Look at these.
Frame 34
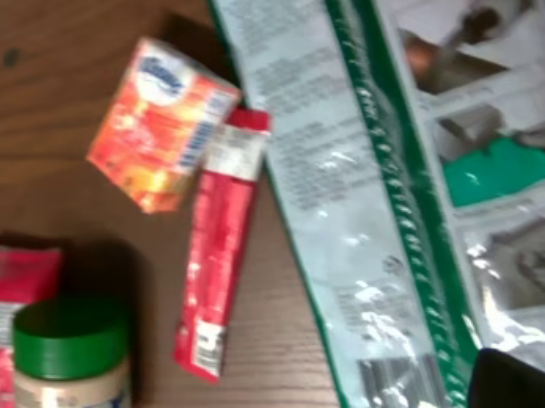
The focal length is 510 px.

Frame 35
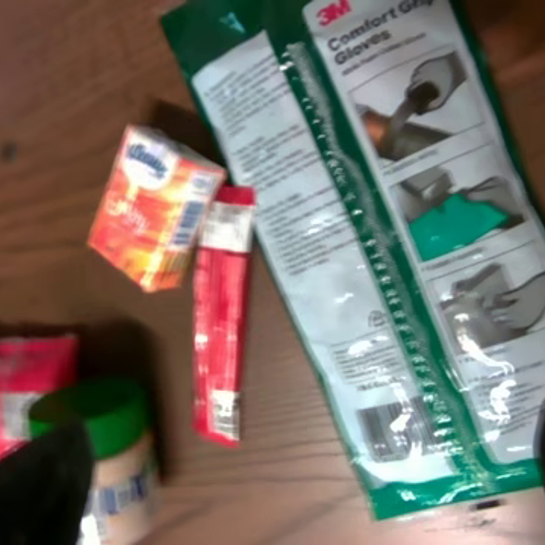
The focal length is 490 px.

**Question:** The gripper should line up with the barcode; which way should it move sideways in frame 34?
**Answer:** Right.

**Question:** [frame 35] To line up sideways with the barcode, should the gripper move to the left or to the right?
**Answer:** Right.

